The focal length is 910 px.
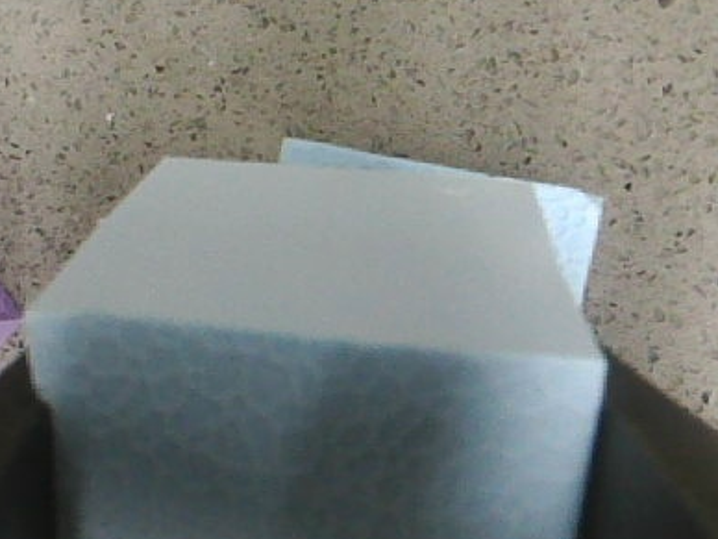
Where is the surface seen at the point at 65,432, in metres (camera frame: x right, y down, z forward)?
(-0.030, 0.017, 0.095)

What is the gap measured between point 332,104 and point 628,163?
0.074 meters

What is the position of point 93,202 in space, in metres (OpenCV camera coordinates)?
(-0.073, -0.018, 0.245)

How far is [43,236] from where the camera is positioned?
0.248m

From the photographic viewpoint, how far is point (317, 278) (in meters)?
0.100

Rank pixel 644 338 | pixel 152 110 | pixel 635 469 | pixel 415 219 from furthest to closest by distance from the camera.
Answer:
pixel 152 110
pixel 644 338
pixel 415 219
pixel 635 469

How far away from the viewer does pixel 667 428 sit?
0.091m

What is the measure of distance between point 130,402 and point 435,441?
0.031 meters

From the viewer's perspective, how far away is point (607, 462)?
0.092 m

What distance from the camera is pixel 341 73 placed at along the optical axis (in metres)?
0.232

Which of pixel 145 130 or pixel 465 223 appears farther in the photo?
pixel 145 130

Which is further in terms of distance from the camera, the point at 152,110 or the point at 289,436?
the point at 152,110

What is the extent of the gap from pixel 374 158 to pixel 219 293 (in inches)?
3.39

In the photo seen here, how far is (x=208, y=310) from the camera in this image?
0.092 meters

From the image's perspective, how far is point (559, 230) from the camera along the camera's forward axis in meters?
0.162

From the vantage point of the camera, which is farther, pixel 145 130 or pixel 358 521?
pixel 145 130

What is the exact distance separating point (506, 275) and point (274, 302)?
0.090 feet

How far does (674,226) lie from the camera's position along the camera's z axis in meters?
0.216

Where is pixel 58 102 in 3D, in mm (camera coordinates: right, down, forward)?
(-84, -46, 247)

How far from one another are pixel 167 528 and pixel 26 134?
0.180 m

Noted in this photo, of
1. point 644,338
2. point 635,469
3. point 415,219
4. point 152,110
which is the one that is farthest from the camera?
point 152,110

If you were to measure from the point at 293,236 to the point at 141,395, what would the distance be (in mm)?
27

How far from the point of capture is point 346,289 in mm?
98
